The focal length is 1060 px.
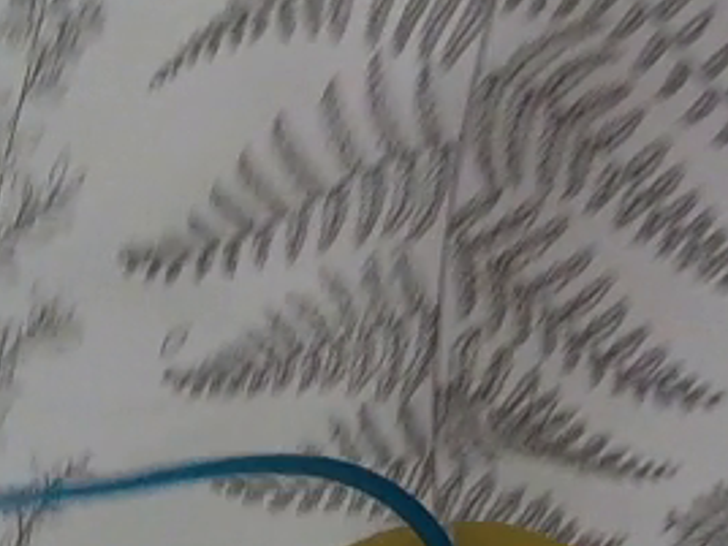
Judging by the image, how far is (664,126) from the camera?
14.8cm

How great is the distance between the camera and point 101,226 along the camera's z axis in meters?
0.170

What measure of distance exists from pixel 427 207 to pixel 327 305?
21 millimetres

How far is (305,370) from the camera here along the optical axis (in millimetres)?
164

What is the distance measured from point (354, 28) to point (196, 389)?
0.061 m

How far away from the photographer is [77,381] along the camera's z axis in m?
0.173

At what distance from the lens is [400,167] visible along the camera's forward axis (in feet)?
0.517

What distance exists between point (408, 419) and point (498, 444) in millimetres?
14

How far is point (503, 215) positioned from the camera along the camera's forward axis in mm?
154

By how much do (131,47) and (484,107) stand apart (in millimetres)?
57

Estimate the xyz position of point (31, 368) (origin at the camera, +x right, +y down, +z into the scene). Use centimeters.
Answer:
(-5.3, 1.5, 17.5)

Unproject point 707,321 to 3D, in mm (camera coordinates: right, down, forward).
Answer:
(49, 7, 148)

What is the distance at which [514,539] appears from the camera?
0.088 m

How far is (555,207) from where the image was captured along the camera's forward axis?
15.2cm

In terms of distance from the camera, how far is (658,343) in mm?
150

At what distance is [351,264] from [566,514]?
4.8 cm

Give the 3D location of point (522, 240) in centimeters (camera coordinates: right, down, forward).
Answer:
(2.3, -0.5, 15.4)

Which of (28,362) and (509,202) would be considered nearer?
(509,202)

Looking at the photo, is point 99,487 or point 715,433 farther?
point 99,487

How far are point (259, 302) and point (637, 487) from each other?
0.203 ft
